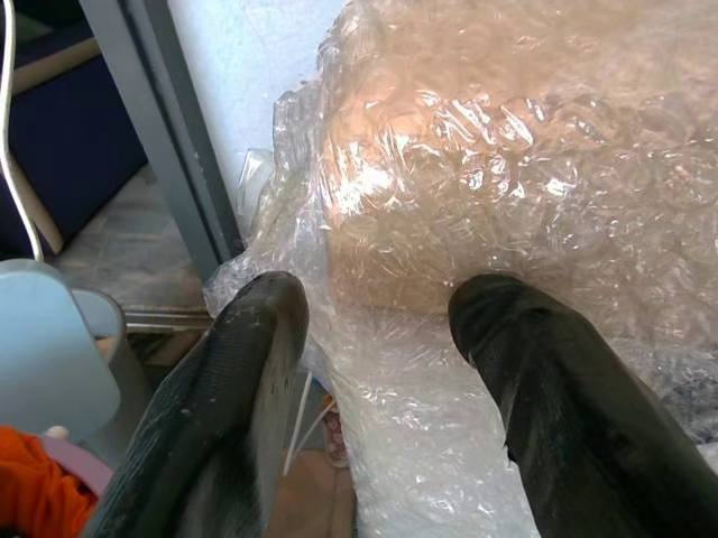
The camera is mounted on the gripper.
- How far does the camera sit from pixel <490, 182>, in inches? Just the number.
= 3.4
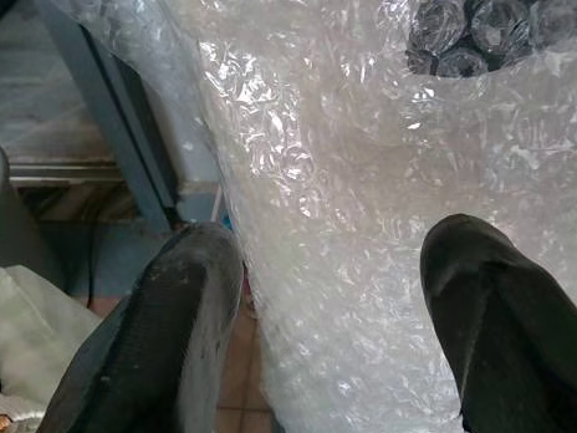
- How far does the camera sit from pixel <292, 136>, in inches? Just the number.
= 5.3
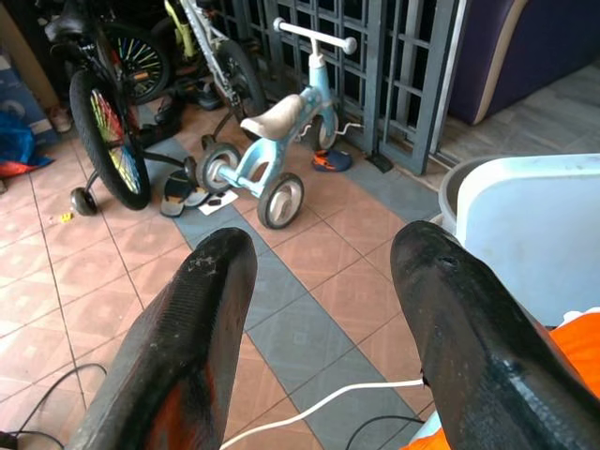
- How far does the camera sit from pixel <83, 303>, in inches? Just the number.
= 40.2
